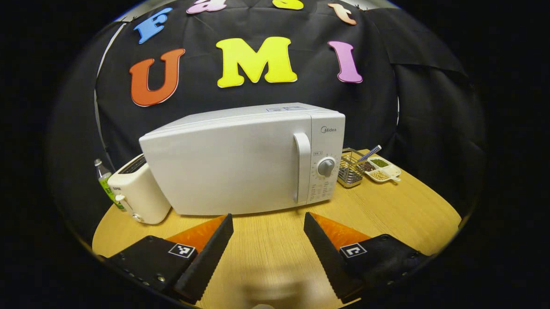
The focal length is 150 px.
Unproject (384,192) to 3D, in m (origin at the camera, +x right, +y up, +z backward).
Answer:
(0.320, -0.127, -0.334)

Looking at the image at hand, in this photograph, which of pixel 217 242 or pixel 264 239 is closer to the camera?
pixel 217 242

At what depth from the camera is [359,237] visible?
3.32 inches

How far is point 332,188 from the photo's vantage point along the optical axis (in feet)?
1.033

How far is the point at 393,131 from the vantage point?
659mm

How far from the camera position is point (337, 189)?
1.263ft

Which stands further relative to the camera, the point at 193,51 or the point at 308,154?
the point at 193,51

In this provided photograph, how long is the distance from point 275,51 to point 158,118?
0.588m

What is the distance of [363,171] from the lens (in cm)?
38.0

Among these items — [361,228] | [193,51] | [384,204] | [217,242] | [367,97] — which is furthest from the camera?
[367,97]

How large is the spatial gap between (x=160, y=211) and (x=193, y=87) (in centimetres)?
51.1

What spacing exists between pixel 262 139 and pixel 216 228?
16.3cm

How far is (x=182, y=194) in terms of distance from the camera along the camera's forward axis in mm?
255

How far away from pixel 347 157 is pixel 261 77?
18.63 inches

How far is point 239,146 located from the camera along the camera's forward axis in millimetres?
230

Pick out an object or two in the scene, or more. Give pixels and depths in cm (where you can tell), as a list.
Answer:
- wooden worktop [393,205]
- dial [326,166]: 27.3 cm

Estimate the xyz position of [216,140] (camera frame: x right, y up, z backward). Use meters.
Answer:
(-0.091, 0.025, -0.218)

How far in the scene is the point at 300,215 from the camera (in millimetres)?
307
